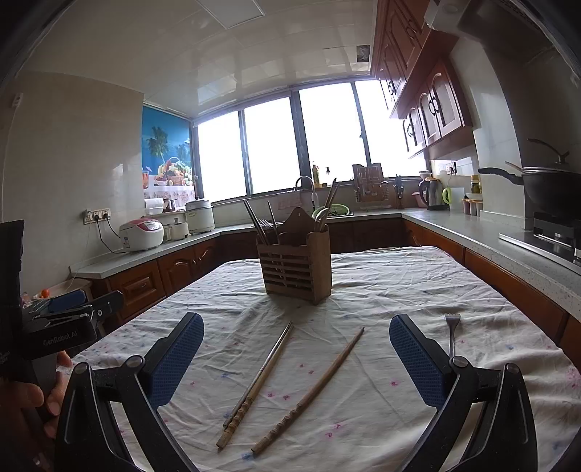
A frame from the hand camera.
Which object lies further away from the lens, the spot at pixel column 423, row 132 or the spot at pixel column 184, row 325?

The spot at pixel column 423, row 132

What's the depth to the spot at pixel column 293, row 166 (feet)? A rough figure will do.

7 feet

What distance is the spot at pixel column 279, row 70 from the camera at (feet)? A rough figure will do.

5 feet

How far is the spot at pixel column 279, row 70 to the spot at pixel column 293, row 166 (feet)? A rough figure will do.

4 feet

Which one is deeper in the image, the spot at pixel column 347, row 398 or the spot at pixel column 342, row 158?

The spot at pixel column 342, row 158

